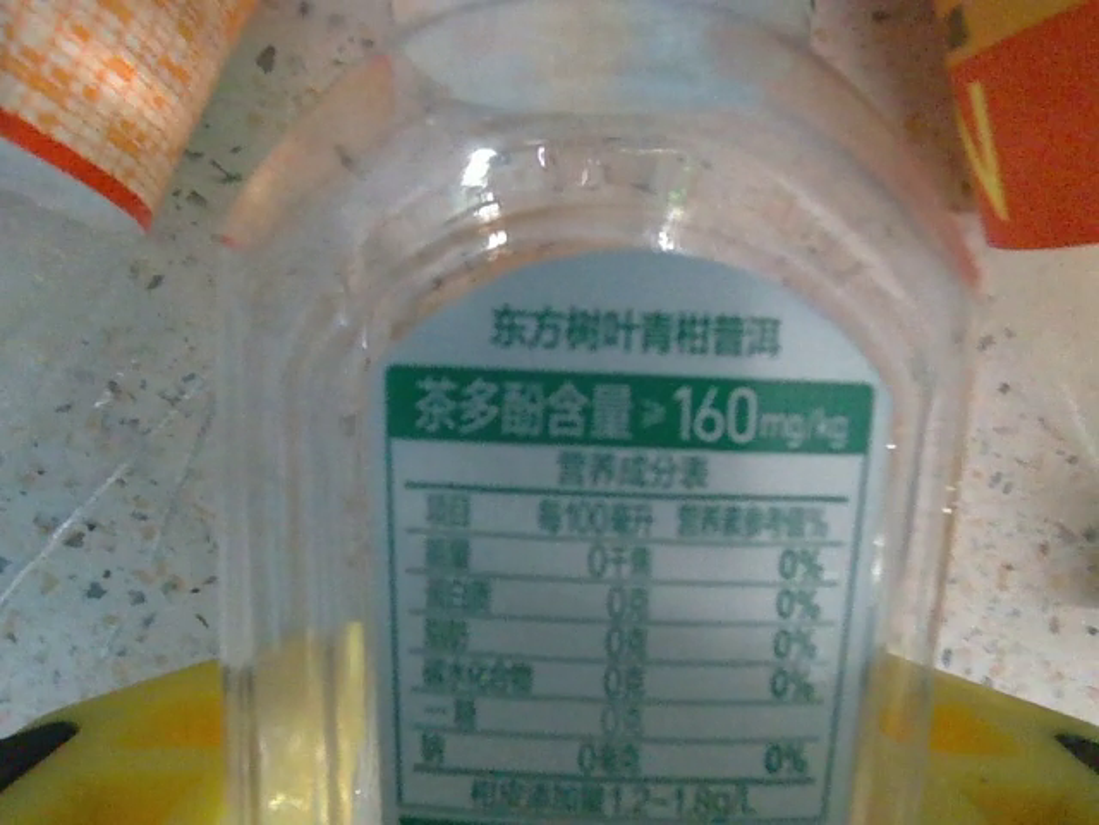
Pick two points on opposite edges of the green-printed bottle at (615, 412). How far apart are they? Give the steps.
Physical size ≈ 11.4 cm
Edges: (224, 412), (960, 412)
Apparent size = 960 - 224 = 736 px
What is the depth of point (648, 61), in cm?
9.8
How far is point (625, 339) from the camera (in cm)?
5.3
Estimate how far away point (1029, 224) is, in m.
0.079
